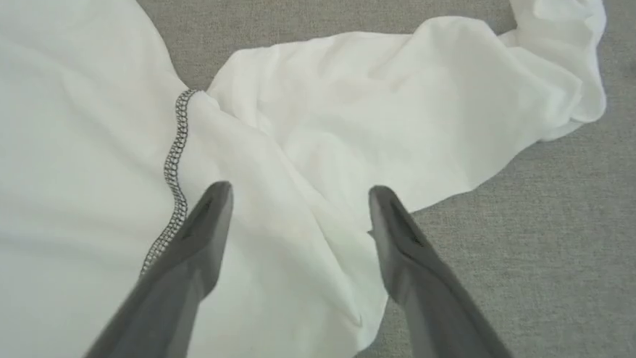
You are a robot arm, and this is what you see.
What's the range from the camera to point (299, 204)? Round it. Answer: 16cm or so.
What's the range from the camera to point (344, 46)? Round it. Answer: 20cm or so.
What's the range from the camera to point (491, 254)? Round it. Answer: 18cm or so.
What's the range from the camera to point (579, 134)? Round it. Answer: 20cm or so.
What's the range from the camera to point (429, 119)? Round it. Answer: 19cm or so.
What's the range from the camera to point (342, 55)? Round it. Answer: 20cm or so.
